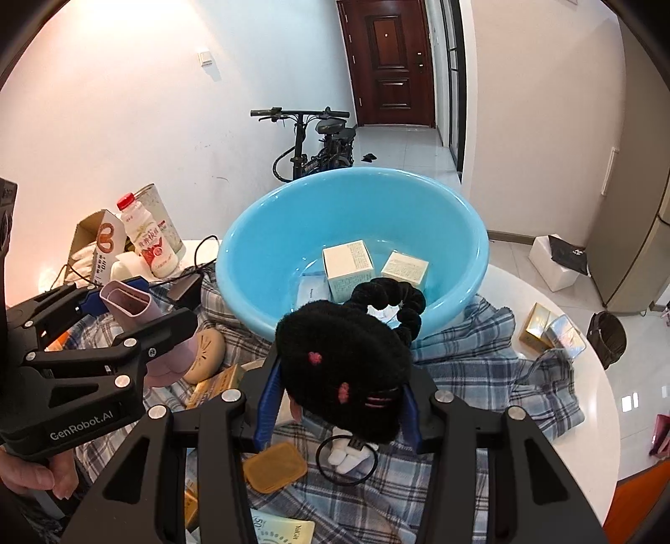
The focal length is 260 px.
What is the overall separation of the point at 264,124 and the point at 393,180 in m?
1.432

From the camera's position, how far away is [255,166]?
1398 mm

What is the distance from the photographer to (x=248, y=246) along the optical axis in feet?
1.017

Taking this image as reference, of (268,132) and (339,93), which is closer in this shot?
(268,132)

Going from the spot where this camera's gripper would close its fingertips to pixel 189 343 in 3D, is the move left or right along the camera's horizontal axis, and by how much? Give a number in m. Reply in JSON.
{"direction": "left", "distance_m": 0.092}

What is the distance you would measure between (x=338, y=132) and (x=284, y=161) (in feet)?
1.409

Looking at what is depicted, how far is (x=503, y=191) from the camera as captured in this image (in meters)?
1.145

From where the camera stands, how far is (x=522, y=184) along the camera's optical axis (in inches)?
41.85

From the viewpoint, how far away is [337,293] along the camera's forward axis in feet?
1.035

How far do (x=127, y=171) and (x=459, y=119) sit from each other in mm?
2340

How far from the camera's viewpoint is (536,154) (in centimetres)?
90.7

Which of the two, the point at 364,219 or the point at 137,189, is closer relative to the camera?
the point at 364,219

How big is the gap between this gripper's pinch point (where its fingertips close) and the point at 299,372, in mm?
38

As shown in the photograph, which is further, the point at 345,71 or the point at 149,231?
the point at 345,71

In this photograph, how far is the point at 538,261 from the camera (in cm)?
113.3

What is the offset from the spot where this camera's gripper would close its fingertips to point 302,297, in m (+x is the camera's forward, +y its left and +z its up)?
(0.208, 0.043, 0.015)

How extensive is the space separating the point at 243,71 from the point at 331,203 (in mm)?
1378

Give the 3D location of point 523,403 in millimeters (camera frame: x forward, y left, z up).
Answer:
(202, -209, -135)

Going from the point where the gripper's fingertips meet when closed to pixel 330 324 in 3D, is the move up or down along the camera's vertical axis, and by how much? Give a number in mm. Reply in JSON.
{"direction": "up", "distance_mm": 21}

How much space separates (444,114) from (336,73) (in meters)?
1.387

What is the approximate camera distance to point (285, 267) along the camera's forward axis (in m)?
0.376

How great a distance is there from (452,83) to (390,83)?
4.239 feet

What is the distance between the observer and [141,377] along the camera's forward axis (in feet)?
0.264

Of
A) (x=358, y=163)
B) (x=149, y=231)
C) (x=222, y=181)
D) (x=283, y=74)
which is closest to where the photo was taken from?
(x=149, y=231)

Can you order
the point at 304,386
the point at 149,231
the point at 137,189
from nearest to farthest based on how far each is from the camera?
1. the point at 304,386
2. the point at 149,231
3. the point at 137,189

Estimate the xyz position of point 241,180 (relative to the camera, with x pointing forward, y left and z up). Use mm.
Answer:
(1304, 516, 565)

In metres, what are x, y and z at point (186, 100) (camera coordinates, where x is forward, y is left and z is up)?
(0.795, 0.658, 0.807)
